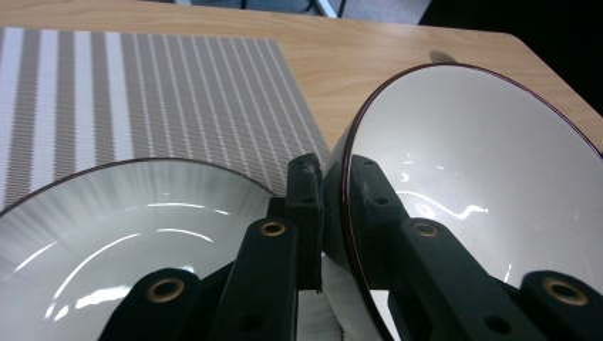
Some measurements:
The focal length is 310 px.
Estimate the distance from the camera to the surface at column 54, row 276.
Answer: Close to 158 mm.
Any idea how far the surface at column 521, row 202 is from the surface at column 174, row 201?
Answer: ~201 mm
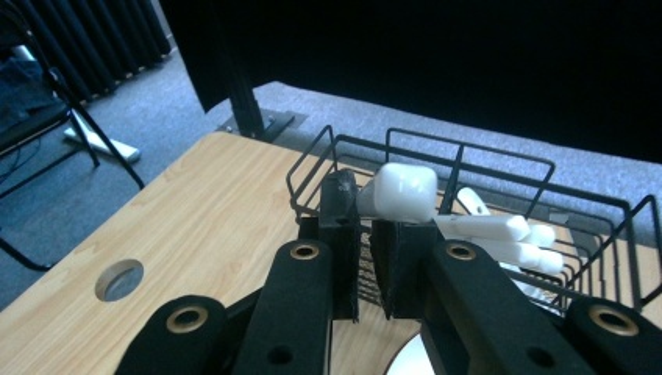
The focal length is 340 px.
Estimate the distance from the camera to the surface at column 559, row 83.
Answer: Close to 943 mm.
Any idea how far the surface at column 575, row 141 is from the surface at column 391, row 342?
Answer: ~1060 mm
